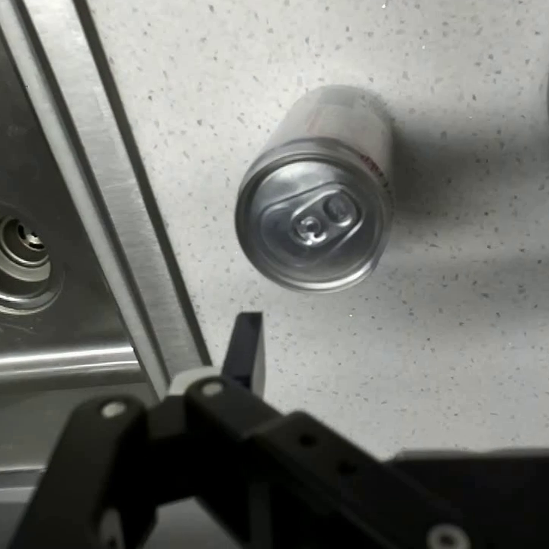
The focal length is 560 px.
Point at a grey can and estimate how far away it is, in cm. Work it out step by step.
Pixel: (316, 197)
Opposite edges: (239, 189), (389, 189)
Apparent span = 389 - 239 = 150 px
Physical span ≈ 5.0 cm
Distance = focal length * physical span / apparent span = 560 * 5.0 / 150 = 18.7 cm
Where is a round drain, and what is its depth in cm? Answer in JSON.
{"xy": [4, 271], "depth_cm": 54.3}
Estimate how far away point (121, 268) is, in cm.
33.3
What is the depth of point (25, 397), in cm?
52.4
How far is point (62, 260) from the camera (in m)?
0.508
